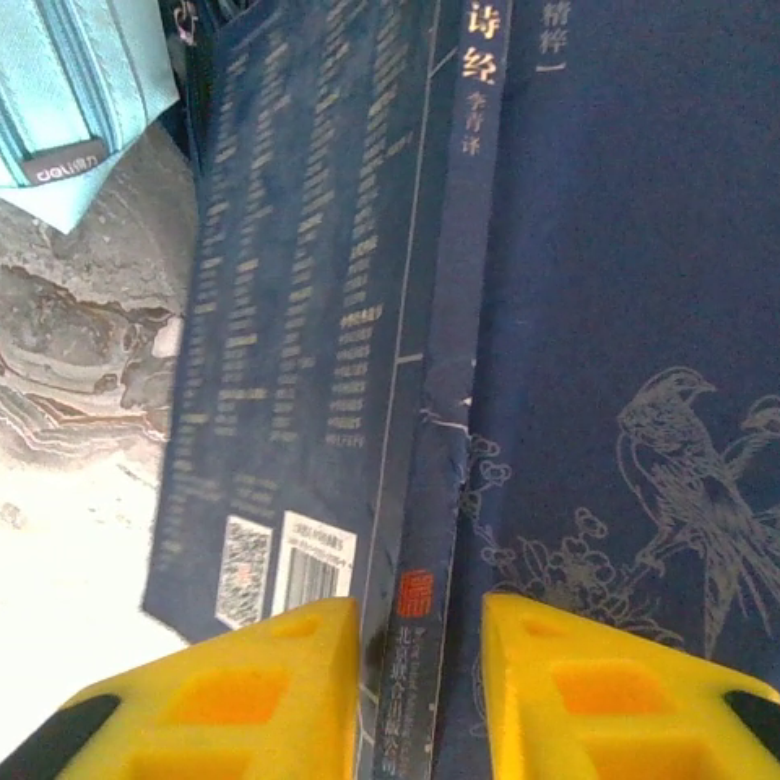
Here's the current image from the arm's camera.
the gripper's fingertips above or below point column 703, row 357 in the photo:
below
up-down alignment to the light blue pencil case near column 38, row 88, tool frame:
up: 7.2 centimeters
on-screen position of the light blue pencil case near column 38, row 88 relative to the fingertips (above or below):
above
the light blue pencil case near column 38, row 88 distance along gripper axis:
11.0 centimeters
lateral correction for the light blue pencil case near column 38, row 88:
left
